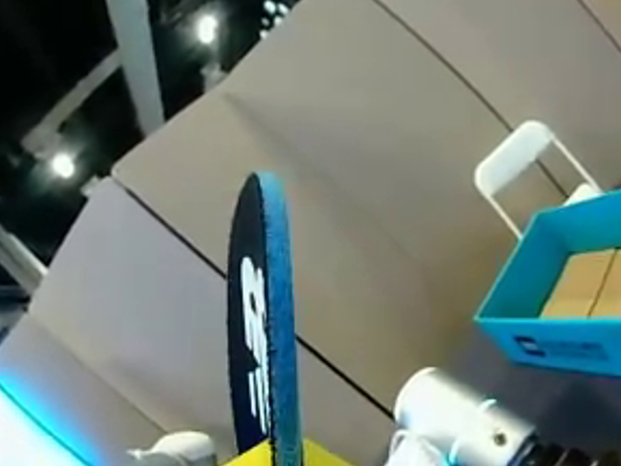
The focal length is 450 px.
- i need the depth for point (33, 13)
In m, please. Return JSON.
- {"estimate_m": 3.68}
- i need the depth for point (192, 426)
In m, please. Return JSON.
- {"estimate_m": 1.84}
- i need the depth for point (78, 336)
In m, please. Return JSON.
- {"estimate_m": 1.78}
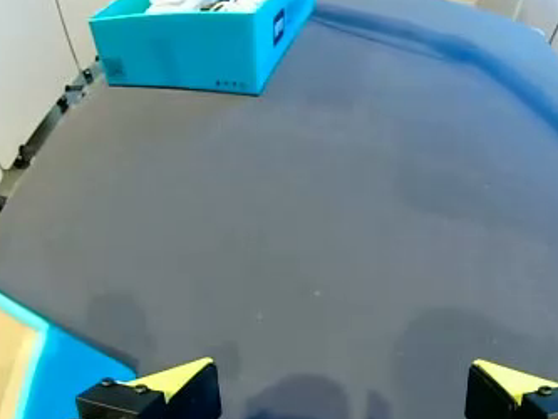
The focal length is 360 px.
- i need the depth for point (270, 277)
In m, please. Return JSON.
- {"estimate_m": 0.35}
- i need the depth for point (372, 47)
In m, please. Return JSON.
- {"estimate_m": 0.61}
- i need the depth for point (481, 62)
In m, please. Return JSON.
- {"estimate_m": 0.60}
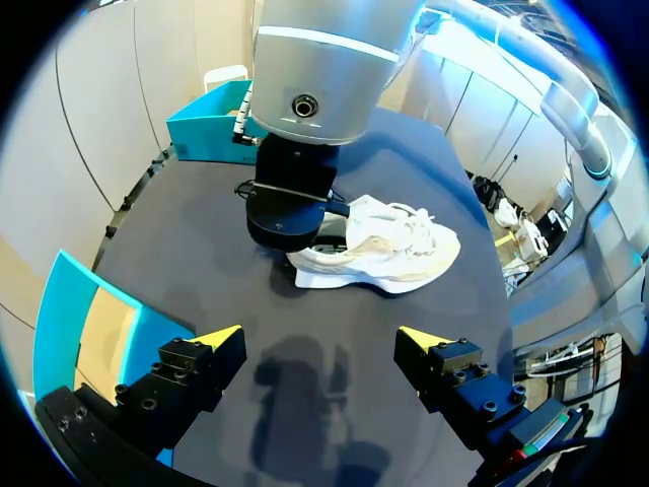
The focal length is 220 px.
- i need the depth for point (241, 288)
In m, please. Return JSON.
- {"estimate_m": 0.33}
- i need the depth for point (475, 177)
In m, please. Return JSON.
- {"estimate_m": 1.90}
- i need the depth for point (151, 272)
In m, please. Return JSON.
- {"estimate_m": 0.31}
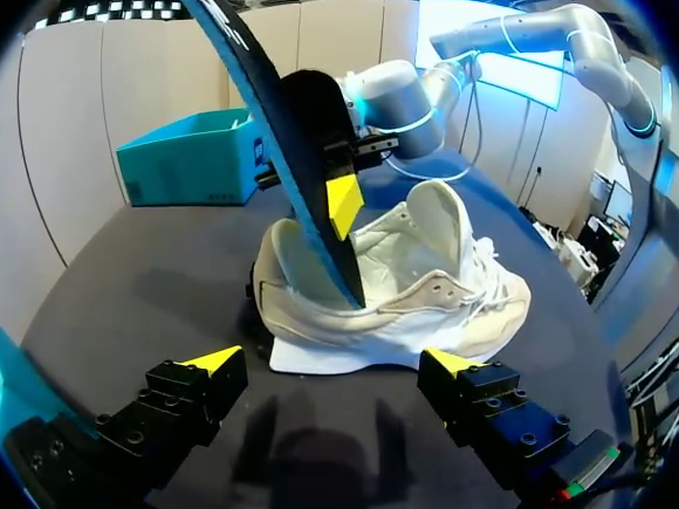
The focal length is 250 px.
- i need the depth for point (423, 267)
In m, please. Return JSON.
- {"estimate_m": 0.19}
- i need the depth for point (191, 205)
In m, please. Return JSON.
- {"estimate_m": 0.41}
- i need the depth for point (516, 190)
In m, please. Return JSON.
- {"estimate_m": 1.92}
